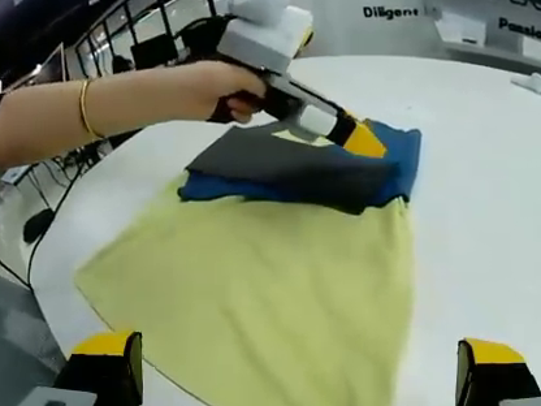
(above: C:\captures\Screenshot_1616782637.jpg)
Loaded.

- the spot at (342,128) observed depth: 234 millimetres.
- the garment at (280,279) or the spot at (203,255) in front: The garment at (280,279).
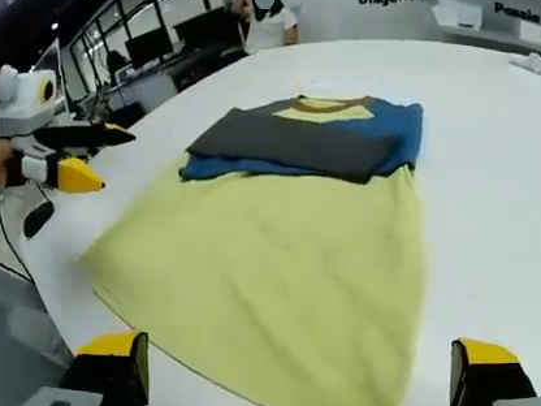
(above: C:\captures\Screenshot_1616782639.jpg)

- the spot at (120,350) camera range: 81 millimetres.
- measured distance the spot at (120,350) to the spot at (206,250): 164 millimetres.
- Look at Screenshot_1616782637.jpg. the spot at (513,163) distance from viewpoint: 260 millimetres.
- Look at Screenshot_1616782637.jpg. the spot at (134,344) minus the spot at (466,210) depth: -135 millimetres.
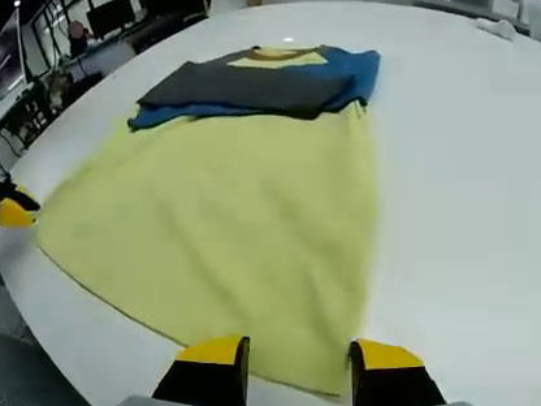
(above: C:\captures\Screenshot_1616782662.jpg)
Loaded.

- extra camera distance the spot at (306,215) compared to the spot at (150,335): 35 millimetres.
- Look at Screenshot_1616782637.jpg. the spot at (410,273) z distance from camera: 192 millimetres.
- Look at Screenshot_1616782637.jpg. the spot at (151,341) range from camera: 199 millimetres.
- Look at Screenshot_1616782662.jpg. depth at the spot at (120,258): 179 millimetres.
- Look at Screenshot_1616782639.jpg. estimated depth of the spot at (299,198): 263 millimetres.
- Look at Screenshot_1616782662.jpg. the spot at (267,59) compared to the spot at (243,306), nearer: The spot at (243,306).
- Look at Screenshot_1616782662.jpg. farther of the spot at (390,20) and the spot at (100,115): The spot at (390,20).
